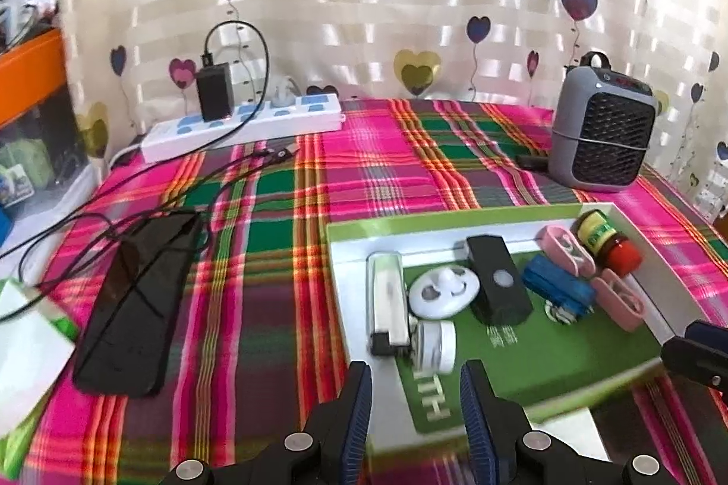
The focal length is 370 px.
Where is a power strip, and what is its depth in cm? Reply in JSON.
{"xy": [247, 126], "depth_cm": 36.3}
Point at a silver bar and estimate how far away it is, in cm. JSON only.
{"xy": [387, 298], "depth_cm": 21.6}
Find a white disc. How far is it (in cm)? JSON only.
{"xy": [443, 289], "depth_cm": 21.0}
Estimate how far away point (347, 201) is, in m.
0.30
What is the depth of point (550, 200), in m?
0.34
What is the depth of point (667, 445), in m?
0.17
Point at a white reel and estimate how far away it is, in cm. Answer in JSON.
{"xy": [434, 346], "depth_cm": 18.1}
